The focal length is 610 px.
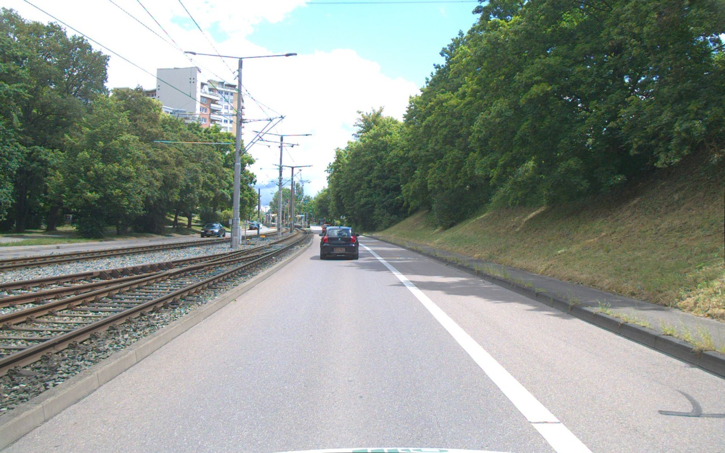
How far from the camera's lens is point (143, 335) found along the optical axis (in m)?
7.76

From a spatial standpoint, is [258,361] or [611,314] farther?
[611,314]

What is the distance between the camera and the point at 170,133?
205ft

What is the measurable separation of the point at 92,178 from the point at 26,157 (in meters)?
6.26

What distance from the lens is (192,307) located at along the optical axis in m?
10.5

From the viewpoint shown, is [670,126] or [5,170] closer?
[670,126]

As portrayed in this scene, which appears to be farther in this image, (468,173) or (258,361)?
(468,173)

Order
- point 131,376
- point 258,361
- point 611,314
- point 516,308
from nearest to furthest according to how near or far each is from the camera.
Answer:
point 131,376
point 258,361
point 611,314
point 516,308

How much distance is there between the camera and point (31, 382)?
6.01 meters

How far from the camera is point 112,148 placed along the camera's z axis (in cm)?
4273

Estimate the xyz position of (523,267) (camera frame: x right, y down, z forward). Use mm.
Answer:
(4991, 1366, 19606)

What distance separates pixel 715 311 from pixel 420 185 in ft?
152

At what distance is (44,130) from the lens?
176ft

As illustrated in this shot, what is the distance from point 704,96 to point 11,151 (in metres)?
42.3

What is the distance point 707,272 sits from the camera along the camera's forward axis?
10.9 meters

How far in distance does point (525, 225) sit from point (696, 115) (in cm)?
1276

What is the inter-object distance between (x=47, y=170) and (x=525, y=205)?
35424mm

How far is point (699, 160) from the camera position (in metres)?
21.8

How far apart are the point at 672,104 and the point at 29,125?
4771 cm

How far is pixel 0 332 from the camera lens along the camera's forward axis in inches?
340

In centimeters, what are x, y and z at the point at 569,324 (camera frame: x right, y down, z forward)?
(319, 154, 968)

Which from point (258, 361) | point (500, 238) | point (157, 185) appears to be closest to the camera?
point (258, 361)

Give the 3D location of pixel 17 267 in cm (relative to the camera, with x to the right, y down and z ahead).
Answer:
(-1042, 128, 1814)
